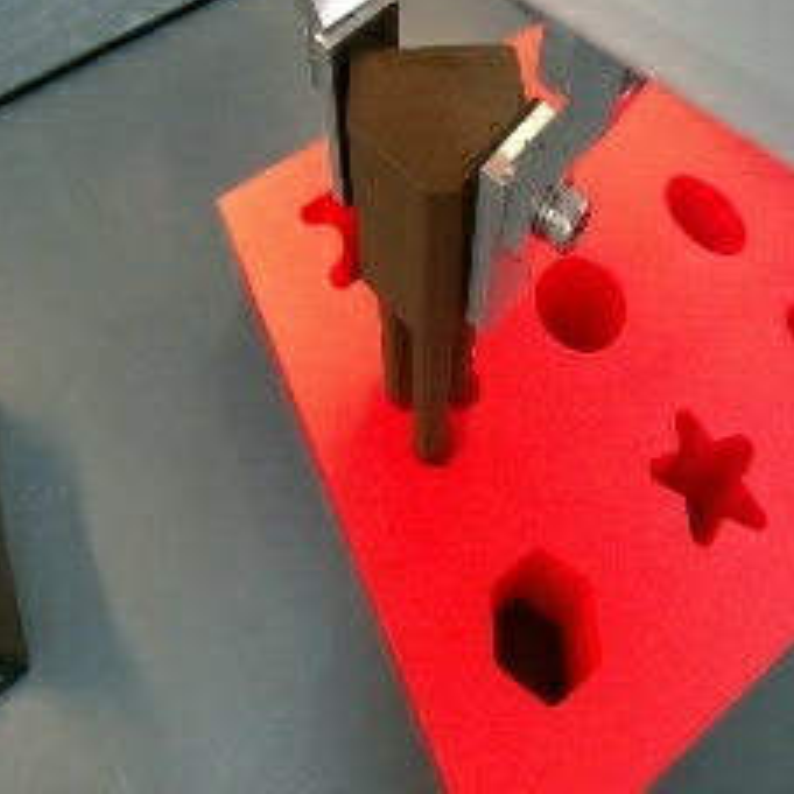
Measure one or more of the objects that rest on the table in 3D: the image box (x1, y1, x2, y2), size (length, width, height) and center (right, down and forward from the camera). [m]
- dark brown block: [346, 45, 525, 462]; [0.038, 0.037, 0.147]; [0.011, -0.014, 0.180] m

